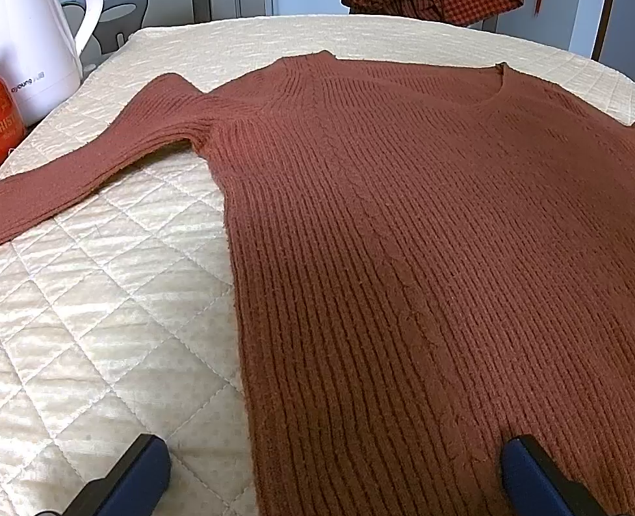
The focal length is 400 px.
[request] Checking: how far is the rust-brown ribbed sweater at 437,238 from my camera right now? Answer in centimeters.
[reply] 16.9 centimeters
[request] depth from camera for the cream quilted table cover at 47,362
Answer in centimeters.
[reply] 13.8 centimeters
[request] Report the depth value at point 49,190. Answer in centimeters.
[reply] 21.7 centimeters
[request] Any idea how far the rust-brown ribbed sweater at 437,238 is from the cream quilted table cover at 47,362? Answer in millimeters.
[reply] 177 millimeters
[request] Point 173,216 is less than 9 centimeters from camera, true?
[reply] nope
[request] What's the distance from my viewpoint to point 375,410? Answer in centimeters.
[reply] 11.4 centimeters
